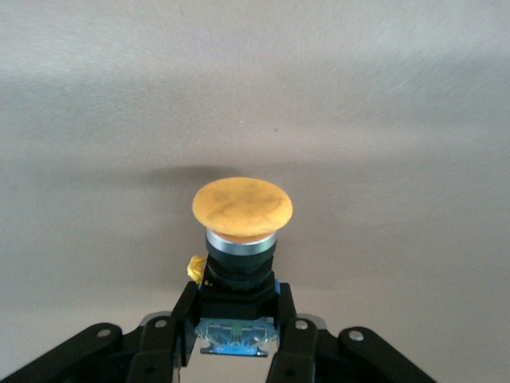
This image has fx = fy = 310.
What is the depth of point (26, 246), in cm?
19.0
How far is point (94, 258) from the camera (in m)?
0.193
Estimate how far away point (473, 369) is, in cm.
22.3
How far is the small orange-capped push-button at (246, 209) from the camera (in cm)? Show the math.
True size ≈ 3.8 cm
Endpoints: (193, 209), (292, 209)
Apparent size = 292 - 193 = 99 px
Depth = focal length · true size / apparent size = 310 · 3.8 / 99 = 11.9 cm
